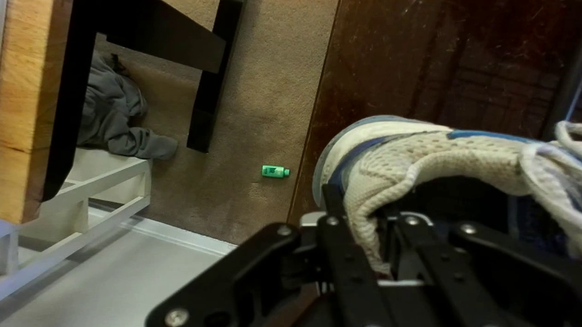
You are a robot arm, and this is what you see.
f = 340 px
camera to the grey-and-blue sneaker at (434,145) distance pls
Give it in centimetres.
15.0 cm.
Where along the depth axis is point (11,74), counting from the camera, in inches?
15.6 in.
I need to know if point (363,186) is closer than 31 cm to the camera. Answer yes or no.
Yes.
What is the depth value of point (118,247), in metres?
1.112 m.
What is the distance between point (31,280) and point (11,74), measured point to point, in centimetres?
62.2 cm.
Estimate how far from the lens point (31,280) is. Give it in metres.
0.799 m.
